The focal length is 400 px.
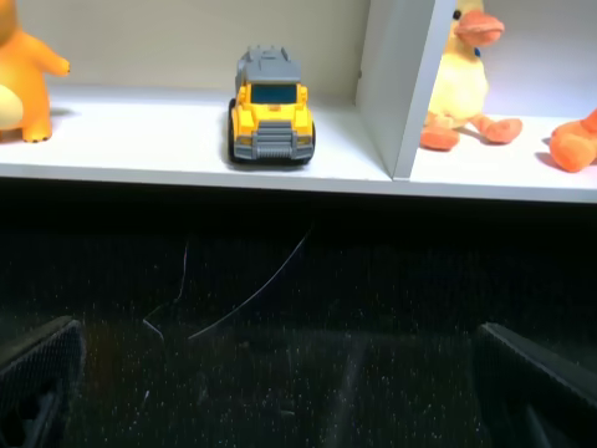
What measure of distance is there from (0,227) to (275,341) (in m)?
0.29

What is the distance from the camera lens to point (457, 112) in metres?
0.36

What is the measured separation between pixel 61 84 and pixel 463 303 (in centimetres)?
47.1

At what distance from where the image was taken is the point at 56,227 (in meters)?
0.37

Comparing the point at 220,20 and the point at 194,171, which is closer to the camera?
the point at 194,171

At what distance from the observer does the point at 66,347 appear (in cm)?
8.6

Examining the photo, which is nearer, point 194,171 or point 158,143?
point 194,171

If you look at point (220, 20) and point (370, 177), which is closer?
point (370, 177)

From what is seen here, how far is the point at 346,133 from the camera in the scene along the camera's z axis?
0.37 m

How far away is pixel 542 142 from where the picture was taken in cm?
37.9

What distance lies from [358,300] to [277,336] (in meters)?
0.08

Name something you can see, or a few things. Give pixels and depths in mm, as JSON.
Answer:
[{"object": "truck", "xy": [270, 106], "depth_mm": 274}]

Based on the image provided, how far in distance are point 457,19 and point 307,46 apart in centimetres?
15.0

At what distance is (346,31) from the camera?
425 mm

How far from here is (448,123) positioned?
1.163ft

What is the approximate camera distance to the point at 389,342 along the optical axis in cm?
29.5

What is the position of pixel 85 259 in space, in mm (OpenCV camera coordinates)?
(-187, 31, 335)

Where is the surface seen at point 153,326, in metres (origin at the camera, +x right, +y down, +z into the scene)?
(-0.105, 0.075, 0.282)
